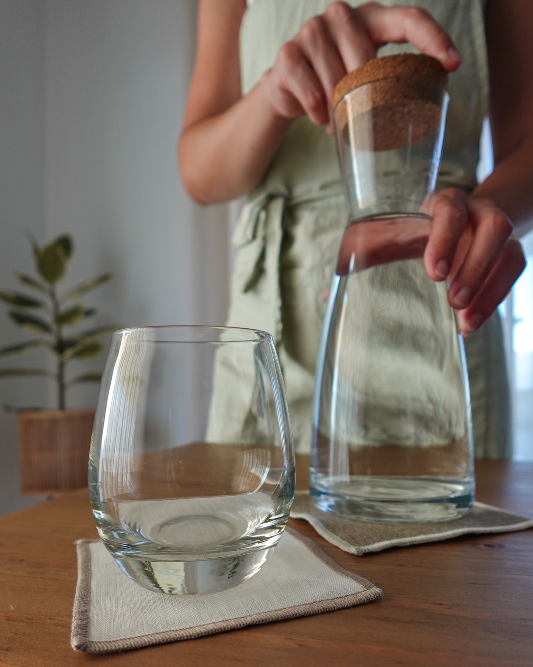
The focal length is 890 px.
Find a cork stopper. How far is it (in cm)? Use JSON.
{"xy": [391, 101], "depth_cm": 49.6}
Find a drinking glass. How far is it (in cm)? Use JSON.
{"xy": [190, 456], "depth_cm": 37.1}
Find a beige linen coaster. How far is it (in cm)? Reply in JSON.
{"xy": [206, 614], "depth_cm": 36.3}
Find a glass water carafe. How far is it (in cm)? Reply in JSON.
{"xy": [390, 315], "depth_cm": 49.3}
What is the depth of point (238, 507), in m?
0.375
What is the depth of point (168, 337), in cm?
37.9
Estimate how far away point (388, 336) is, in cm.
49.2
